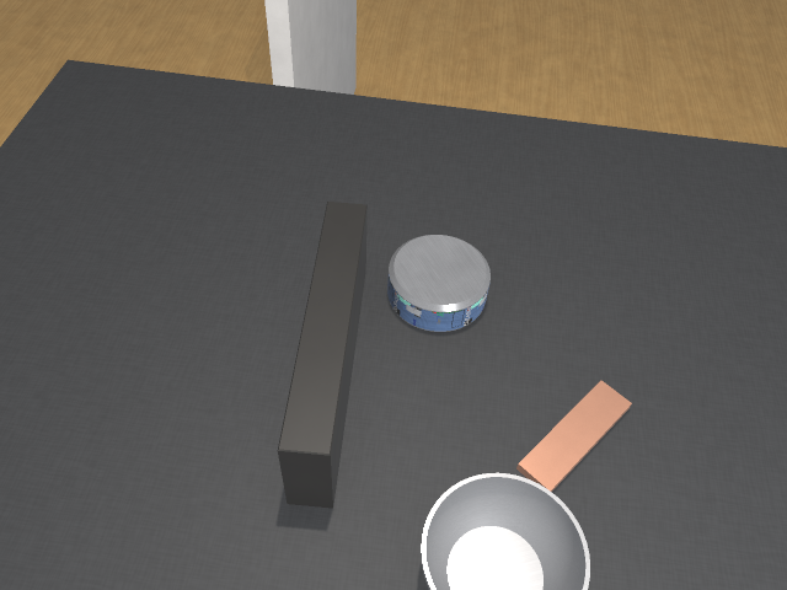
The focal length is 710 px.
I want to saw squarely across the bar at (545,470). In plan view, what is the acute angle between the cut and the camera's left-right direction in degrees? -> 42
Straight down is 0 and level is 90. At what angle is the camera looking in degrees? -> 39
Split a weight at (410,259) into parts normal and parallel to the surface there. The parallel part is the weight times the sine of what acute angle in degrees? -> 0
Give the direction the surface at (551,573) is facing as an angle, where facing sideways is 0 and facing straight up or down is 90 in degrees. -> 38
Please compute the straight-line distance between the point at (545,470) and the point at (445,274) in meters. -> 0.17
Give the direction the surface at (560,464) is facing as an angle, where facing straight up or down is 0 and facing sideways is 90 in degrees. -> 0
